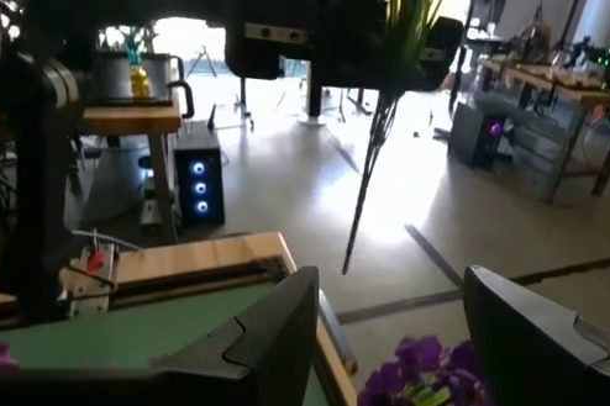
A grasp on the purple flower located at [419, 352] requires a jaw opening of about 2.4 cm.
